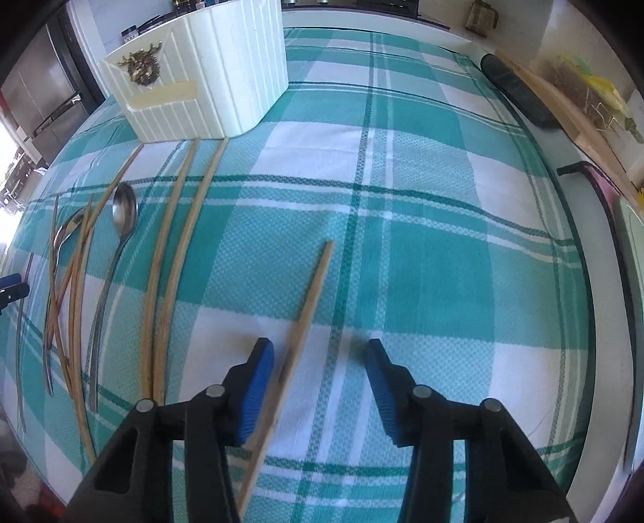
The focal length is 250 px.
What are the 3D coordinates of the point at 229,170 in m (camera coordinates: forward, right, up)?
(0.169, -0.068, 0.083)

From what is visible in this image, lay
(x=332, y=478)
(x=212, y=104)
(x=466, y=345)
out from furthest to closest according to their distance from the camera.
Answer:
(x=212, y=104) > (x=466, y=345) > (x=332, y=478)

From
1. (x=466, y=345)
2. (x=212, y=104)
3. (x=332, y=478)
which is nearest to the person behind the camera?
(x=332, y=478)

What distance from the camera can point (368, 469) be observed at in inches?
3.91

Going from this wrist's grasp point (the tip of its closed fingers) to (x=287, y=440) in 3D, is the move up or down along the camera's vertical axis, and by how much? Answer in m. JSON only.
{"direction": "down", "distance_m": 0.046}

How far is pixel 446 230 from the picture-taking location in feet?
0.48

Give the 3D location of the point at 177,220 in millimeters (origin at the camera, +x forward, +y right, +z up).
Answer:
(154, -101, 42)

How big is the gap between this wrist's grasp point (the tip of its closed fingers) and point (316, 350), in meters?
0.006

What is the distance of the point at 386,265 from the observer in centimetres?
13.9

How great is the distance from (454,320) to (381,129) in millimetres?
168

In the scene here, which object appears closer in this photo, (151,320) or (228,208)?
(151,320)

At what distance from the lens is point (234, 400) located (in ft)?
0.24

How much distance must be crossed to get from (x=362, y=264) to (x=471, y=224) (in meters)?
0.09

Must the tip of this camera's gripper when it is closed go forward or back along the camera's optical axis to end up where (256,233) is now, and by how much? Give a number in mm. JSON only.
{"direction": "forward", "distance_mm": 19}

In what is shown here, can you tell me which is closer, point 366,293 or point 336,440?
point 336,440

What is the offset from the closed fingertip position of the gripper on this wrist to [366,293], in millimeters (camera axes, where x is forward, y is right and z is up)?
(4, 25, 28)

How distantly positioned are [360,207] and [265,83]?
0.496ft

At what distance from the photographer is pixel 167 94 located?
0.441ft

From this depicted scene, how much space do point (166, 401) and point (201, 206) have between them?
5.16 inches

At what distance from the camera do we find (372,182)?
0.530 feet

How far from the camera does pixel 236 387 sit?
0.257ft

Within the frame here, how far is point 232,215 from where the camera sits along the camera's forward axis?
153 mm

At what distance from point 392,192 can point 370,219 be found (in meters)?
0.03

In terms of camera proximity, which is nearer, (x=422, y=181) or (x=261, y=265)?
(x=261, y=265)

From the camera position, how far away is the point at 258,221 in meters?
0.15

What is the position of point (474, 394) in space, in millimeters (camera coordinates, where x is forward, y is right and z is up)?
(110, 90, -67)

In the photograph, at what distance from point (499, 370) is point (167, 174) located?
288 millimetres
